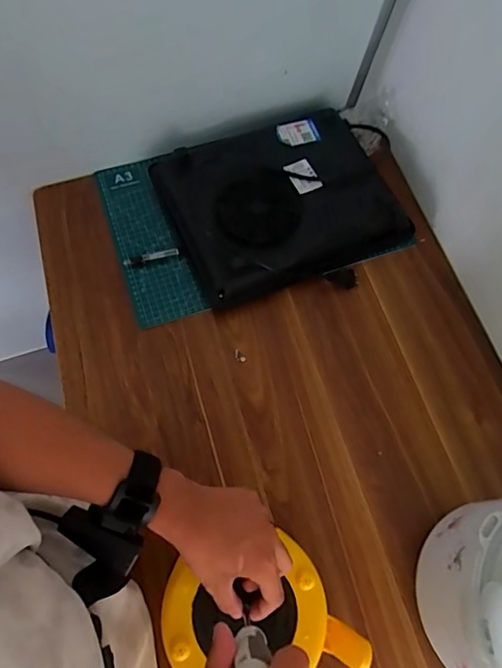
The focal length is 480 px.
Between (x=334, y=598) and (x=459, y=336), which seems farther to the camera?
(x=459, y=336)

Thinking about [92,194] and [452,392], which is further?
[92,194]

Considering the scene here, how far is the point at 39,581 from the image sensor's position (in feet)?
1.062

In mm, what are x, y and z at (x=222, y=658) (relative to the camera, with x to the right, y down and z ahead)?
(-18, 199, 292)

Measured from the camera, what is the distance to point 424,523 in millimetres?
599

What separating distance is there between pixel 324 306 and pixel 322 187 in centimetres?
18.2

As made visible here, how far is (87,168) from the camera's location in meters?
0.810

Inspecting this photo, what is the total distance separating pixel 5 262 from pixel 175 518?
104.3 centimetres

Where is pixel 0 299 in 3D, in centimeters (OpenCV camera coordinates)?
(-69.4, -9.7, 132.0)

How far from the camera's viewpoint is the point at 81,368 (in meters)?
0.676

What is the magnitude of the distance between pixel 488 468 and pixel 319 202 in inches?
17.30

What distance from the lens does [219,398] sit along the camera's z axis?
0.653 metres

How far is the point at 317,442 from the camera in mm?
634

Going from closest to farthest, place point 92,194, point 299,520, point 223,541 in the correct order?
1. point 223,541
2. point 299,520
3. point 92,194

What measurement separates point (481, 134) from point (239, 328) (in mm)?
457

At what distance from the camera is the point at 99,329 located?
27.24 inches

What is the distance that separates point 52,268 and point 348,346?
448mm

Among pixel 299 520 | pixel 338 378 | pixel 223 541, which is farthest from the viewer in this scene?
pixel 338 378

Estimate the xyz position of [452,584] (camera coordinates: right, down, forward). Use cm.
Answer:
(19.5, 24.3, 46.2)

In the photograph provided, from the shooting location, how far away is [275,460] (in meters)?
0.624

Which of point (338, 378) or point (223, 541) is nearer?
point (223, 541)

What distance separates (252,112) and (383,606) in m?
0.753

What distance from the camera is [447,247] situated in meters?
0.758
